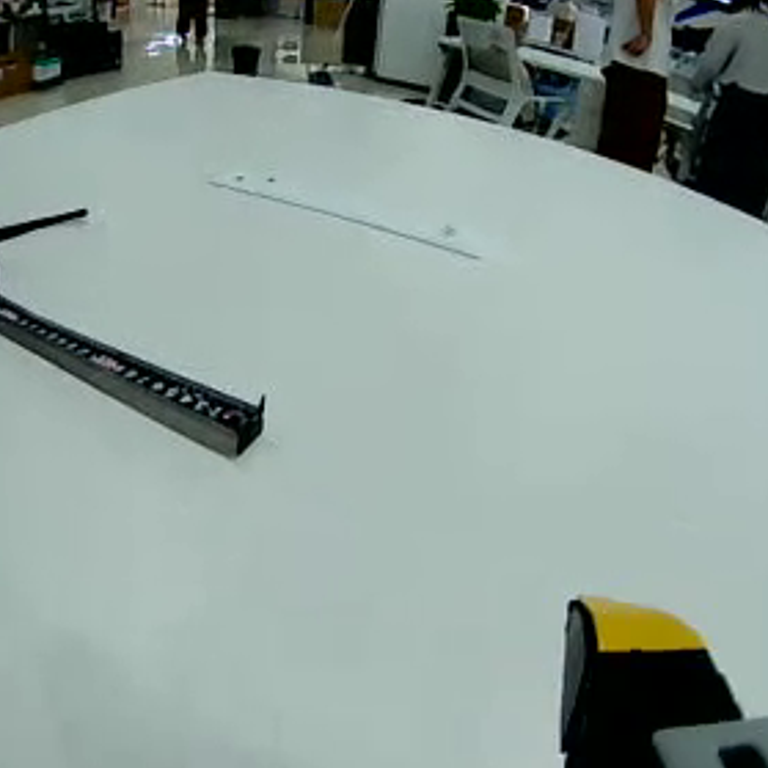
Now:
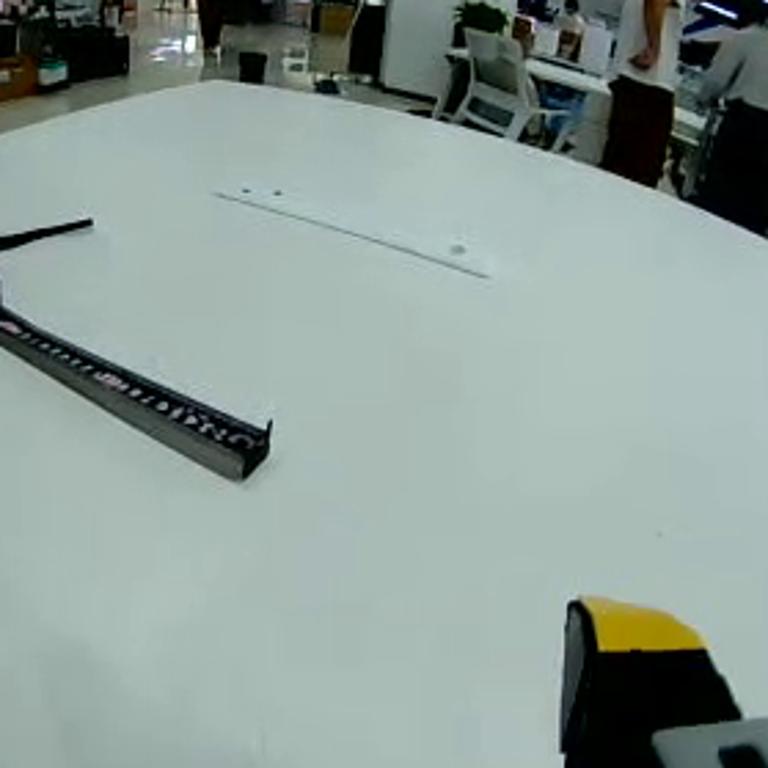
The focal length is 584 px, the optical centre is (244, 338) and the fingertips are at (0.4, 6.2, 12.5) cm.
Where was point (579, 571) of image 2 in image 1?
[573, 554]
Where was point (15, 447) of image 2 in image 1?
[13, 430]
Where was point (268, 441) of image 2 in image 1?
[262, 417]
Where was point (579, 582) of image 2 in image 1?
[573, 565]
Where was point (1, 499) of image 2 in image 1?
[0, 481]
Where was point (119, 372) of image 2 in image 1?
[115, 355]
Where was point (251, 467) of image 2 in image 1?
[245, 444]
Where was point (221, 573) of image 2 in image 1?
[217, 551]
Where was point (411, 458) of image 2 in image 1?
[404, 437]
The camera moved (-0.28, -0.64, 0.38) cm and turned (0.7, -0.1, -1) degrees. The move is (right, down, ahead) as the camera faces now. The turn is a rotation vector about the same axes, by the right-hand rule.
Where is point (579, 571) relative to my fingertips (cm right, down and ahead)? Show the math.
Same point in image 1: (573, 554)
Lens distortion: too large to triangulate
Depth ≈ 23.9 cm
Right of the camera ≈ 16.7 cm
Down from the camera ≈ 11.6 cm
Offset = (right, down, depth) − fingertips = (16.7, 11.6, 23.9) − (0.4, 6.2, 12.5) = (16.3, 5.4, 11.4) cm
Between the fingers? no
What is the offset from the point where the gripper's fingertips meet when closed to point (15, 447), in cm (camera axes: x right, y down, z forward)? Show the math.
Same point in image 1: (13, 430)
Lens distortion: too large to triangulate
Depth ≈ 29.7 cm
Right of the camera ≈ -12.5 cm
Down from the camera ≈ 5.9 cm
Offset = (right, down, depth) − fingertips = (-12.5, 5.9, 29.7) − (0.4, 6.2, 12.5) = (-12.9, -0.3, 17.2) cm
Between the fingers? no
